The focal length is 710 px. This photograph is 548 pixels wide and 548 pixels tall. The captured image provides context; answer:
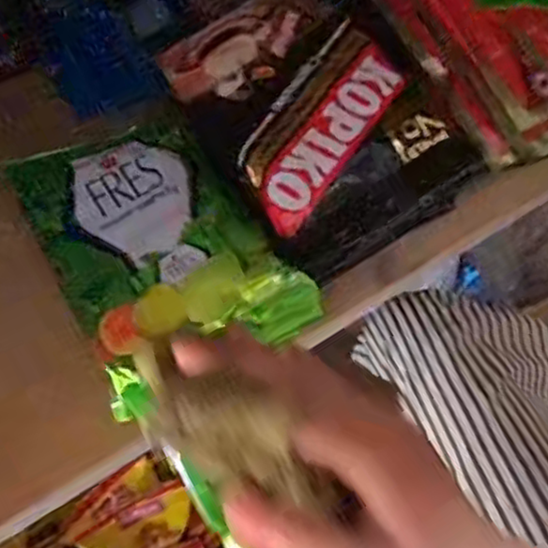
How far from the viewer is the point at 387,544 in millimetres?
248

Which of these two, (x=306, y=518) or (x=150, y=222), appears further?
(x=150, y=222)

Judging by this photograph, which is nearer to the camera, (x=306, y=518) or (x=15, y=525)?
(x=306, y=518)

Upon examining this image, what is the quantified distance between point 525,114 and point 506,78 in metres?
0.027

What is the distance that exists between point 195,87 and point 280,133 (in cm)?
7.5

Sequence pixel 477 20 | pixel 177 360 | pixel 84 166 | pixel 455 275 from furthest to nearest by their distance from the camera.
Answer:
pixel 455 275 → pixel 84 166 → pixel 477 20 → pixel 177 360

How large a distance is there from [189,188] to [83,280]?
0.092 metres

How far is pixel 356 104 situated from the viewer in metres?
0.459

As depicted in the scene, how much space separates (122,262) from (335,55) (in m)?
0.196

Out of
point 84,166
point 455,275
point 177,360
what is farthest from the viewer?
point 455,275

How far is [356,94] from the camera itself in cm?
46.2

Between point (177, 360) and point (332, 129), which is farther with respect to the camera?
point (332, 129)

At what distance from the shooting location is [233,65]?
1.595ft

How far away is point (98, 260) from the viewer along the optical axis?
472 mm

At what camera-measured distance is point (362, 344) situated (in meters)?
0.656

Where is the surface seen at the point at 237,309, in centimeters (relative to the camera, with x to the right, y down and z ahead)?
(-2.3, 2.2, 45.4)

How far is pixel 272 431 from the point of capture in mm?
249

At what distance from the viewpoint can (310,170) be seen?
1.464ft

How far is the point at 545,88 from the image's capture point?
0.450 m

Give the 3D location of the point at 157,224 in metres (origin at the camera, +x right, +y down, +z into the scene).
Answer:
(-0.077, -0.033, 0.476)

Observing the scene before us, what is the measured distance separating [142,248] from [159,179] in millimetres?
53

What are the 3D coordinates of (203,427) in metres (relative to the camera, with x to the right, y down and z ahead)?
(-0.024, 0.053, 0.248)

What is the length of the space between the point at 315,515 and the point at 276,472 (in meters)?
0.020
